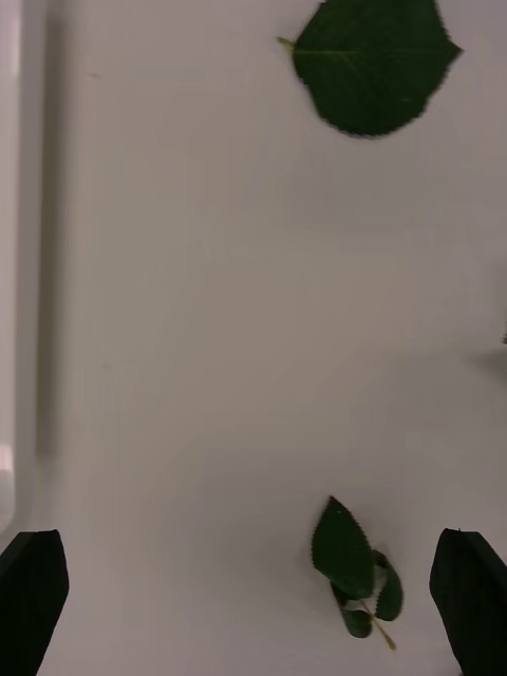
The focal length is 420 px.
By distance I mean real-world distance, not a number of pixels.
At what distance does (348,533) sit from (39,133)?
0.341 meters

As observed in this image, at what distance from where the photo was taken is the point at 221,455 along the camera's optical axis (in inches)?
11.61

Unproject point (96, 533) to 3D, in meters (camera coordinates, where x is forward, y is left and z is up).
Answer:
(0.297, 0.112, -0.142)

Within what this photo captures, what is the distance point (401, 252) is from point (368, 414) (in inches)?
4.57

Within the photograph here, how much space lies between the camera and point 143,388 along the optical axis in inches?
11.15

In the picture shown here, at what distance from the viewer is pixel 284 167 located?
268 millimetres

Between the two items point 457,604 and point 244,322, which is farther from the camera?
point 244,322

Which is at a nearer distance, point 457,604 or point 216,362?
point 457,604

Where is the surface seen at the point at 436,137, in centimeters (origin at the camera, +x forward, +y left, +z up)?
(27.2, -12.3, 13.3)

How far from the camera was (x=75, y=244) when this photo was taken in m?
0.266

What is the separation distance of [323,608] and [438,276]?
10.52 inches

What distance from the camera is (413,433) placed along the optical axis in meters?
0.303

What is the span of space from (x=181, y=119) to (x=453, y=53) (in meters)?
0.181

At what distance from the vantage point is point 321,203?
0.273 metres

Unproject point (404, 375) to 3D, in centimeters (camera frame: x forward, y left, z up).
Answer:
(29.6, -10.9, -2.7)

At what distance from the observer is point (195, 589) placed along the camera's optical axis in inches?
12.20

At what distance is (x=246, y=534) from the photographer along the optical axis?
306 millimetres

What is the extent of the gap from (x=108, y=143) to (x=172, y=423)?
0.615 feet

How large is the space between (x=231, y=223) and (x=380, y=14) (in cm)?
14.4

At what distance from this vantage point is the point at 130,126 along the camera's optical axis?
257mm

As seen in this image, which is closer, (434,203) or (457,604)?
(457,604)
